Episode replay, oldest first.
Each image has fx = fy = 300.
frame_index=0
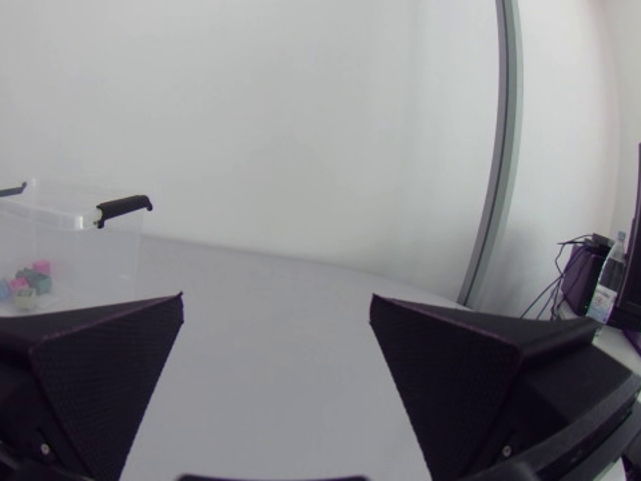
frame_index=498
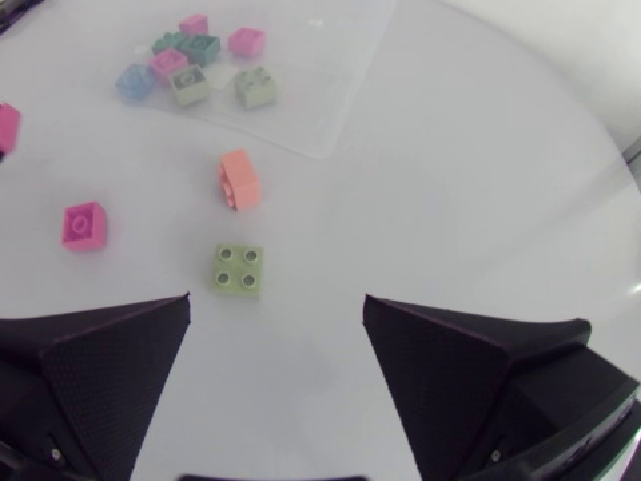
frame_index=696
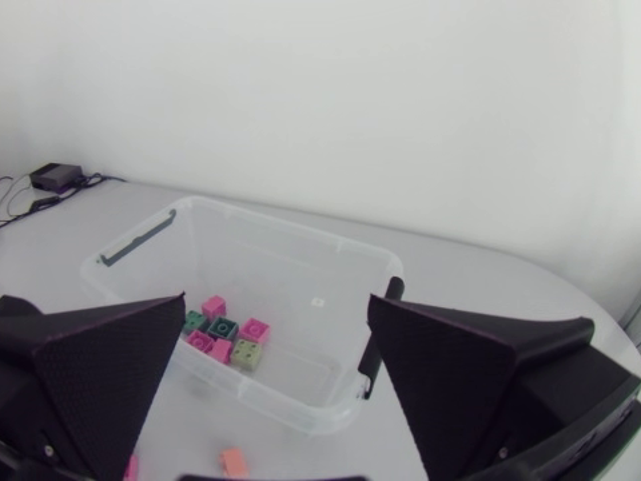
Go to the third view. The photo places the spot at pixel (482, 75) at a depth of 46.3 cm.
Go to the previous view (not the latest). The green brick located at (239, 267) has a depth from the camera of 18.4 cm.
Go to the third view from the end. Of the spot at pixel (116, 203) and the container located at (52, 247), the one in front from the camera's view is the container located at (52, 247).
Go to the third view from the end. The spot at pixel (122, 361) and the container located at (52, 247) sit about 27.9 cm from each other.
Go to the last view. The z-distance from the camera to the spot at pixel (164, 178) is 75.5 cm.
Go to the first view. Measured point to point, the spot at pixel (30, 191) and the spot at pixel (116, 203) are 28.1 cm apart.
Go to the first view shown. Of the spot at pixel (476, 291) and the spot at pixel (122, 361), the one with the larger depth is the spot at pixel (476, 291).
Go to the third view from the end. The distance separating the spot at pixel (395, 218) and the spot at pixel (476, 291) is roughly 30.8 cm.
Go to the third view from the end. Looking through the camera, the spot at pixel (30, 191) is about 33.8 cm away.
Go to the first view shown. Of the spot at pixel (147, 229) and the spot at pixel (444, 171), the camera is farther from the spot at pixel (444, 171).
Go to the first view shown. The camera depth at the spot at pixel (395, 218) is 84.9 cm.
